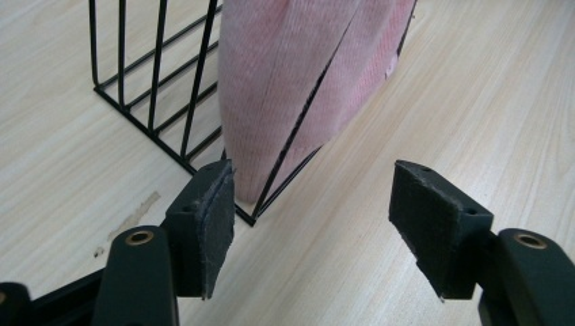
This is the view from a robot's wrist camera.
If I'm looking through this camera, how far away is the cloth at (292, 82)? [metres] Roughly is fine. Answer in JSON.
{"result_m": 0.12}
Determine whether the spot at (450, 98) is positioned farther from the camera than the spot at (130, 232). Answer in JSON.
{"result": true}
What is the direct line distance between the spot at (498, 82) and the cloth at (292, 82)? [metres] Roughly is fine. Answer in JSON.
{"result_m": 0.24}
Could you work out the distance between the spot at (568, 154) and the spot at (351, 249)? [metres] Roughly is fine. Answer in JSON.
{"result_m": 0.20}
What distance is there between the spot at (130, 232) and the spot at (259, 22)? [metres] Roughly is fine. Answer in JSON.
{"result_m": 0.09}
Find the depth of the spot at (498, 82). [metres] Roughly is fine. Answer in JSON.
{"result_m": 0.26}
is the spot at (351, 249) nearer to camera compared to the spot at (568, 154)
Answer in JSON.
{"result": true}
